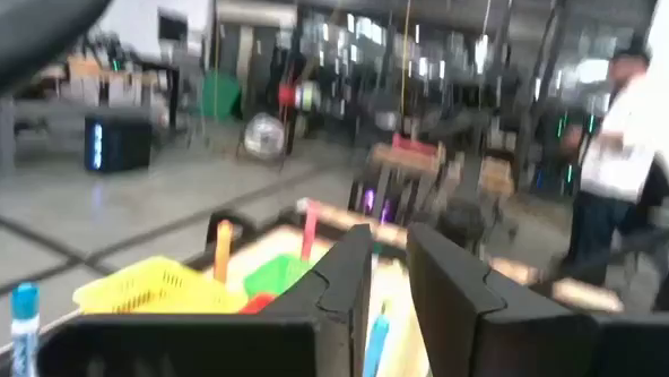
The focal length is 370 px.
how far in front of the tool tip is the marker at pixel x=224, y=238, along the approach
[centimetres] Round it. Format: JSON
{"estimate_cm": 33}
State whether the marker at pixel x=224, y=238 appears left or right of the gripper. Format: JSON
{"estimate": "left"}
